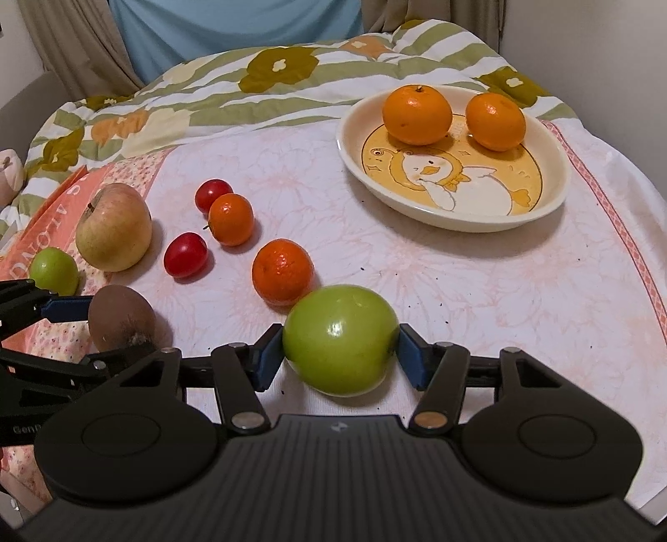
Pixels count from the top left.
What depth does the camera see the green apple seen at (340, 339) at? I need it in m. Round it. Return JSON.
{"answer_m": 0.11}
How far back is point (201, 157) relative to point (476, 114), as seen by the camera? I need it in m. Round it. Return JSON.
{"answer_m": 0.07}
Looking at this photo, is point (430, 152) or point (223, 265) farther from where the picture was taken? Return JSON.
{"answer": "point (430, 152)"}
Depth reading at the plate seen at (555, 200)? I need it in m. Round it. Return JSON.
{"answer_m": 0.17}
depth of point (400, 115)
I need it in m. Round it. Return JSON.
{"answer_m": 0.23}
Along the viewing direction, how far away is point (227, 94)? I need it in m. Round it. Return JSON.
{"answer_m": 0.79}
